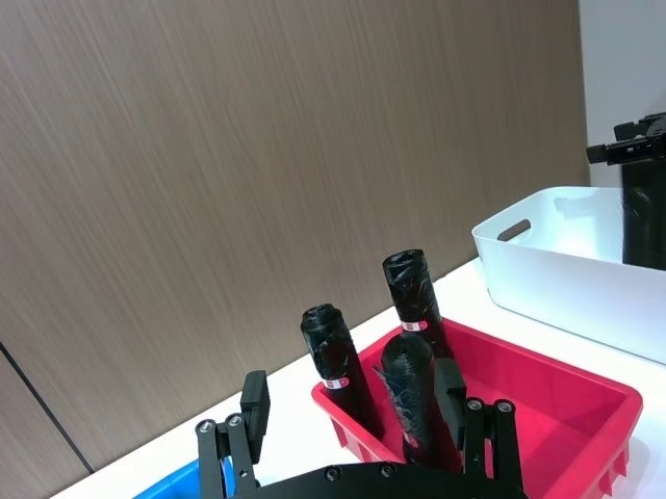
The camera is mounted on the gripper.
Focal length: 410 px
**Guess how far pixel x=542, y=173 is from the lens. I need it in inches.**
31.2 in

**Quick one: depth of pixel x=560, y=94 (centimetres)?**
77.2 cm

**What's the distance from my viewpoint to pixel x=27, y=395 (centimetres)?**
46.5 cm

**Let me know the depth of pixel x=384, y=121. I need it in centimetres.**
61.2 cm

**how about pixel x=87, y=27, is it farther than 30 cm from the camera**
yes

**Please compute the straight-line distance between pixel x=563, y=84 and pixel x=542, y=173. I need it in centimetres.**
16.9 cm

